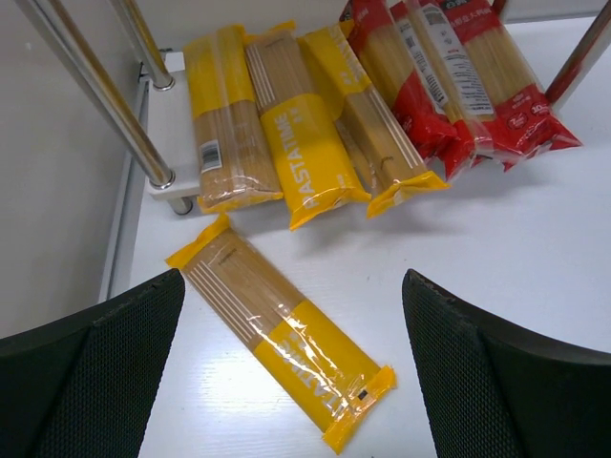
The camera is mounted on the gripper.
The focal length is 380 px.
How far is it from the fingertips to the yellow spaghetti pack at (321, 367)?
254 millimeters
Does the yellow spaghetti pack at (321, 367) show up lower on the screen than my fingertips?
yes
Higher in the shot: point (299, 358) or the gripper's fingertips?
the gripper's fingertips
